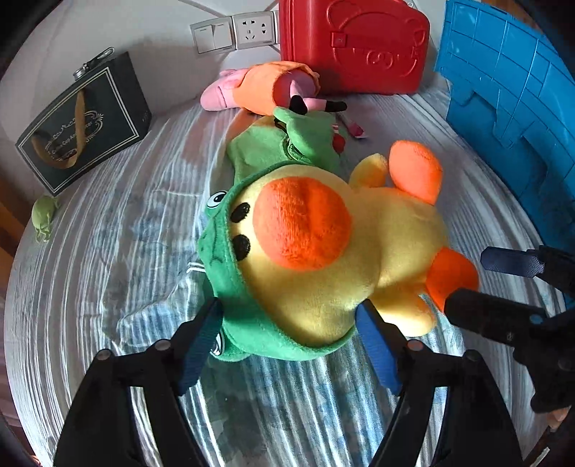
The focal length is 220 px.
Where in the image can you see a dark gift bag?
(83, 122)

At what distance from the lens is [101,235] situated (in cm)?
20.9

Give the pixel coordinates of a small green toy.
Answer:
(43, 216)

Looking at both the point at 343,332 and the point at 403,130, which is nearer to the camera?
the point at 343,332

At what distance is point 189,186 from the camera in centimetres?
23.8

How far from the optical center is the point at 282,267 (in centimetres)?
9.9

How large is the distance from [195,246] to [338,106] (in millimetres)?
250

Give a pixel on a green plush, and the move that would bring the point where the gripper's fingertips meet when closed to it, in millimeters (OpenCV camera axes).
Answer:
[284, 144], offset (-2, -153, 116)

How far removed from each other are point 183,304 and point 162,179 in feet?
0.57

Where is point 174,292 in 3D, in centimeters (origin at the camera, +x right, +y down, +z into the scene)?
(-9.8, 4.4, 17.4)

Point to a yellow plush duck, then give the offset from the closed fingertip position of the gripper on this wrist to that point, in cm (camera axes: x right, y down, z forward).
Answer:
[323, 259], offset (1.7, -2.7, -3.1)

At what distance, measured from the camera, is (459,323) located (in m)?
0.07

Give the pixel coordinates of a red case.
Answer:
(352, 47)

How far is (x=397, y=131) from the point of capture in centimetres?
28.7

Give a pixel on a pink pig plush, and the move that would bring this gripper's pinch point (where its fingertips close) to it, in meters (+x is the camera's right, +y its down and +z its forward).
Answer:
[259, 90], offset (-0.034, -0.227, 0.099)

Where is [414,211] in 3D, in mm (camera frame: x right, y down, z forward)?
(76, -19, 115)

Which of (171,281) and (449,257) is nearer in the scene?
(449,257)

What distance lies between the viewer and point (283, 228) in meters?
0.09

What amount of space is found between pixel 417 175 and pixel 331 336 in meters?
0.11

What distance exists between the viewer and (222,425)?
12.1cm

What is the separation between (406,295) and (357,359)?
2.75 inches

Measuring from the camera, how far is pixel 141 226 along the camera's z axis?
8.35 inches

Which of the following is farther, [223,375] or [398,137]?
[398,137]
